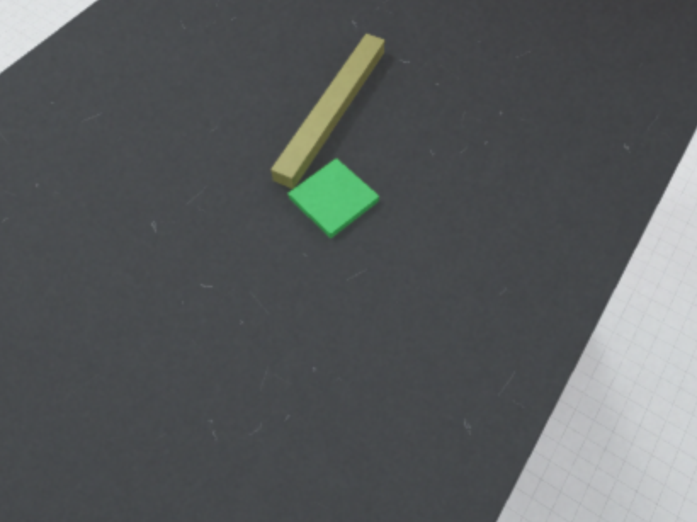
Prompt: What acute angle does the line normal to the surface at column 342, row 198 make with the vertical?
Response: 0 deg

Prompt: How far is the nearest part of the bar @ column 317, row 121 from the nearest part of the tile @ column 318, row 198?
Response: 0.5 centimeters

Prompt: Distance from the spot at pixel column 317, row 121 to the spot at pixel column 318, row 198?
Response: 7.8 centimeters

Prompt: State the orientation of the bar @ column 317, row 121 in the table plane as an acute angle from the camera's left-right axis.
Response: 63 deg

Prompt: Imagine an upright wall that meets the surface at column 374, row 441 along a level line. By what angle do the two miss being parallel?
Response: 90 deg

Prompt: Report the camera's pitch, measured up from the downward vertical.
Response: 29 deg

